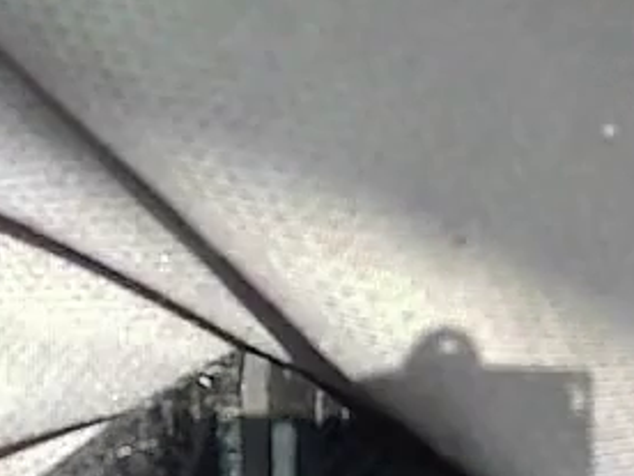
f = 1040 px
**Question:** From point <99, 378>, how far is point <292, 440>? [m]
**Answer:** I get 0.029 m.

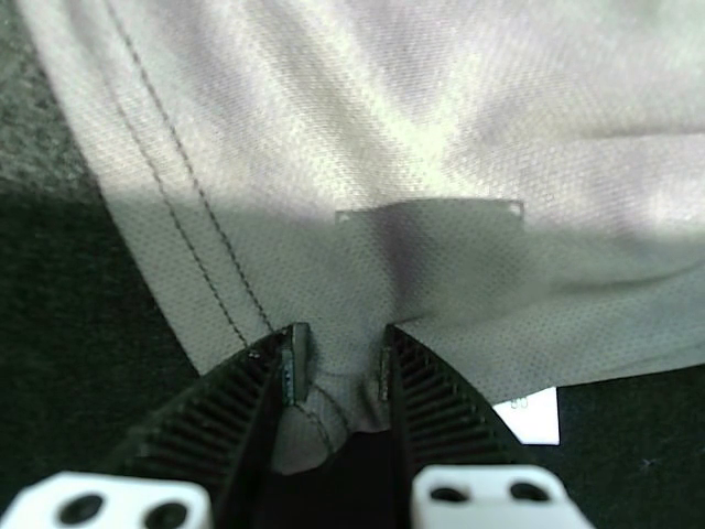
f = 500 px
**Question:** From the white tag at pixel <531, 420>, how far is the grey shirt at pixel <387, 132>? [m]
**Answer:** I get 0.092 m.

